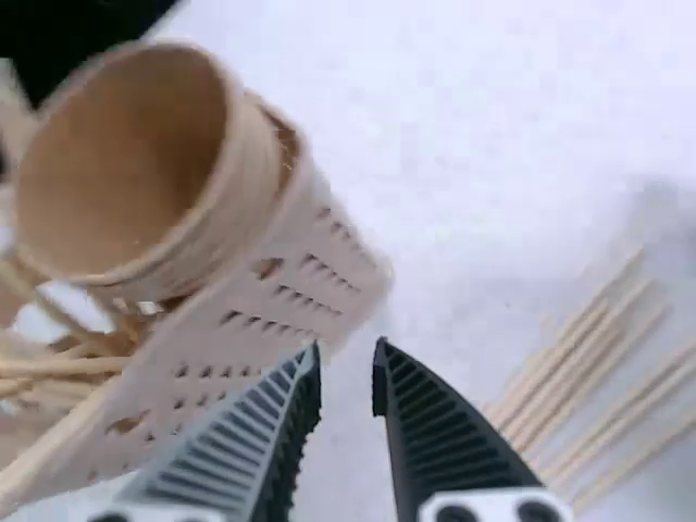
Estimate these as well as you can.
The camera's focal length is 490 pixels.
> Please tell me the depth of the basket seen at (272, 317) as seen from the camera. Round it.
Close to 21 cm.
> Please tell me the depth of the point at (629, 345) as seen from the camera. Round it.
Close to 24 cm.
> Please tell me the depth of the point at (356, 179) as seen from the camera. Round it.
Close to 31 cm.
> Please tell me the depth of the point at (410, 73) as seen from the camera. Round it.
Close to 32 cm.
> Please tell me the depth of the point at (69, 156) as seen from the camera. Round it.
Close to 16 cm.
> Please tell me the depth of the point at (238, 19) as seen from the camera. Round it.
Close to 39 cm.
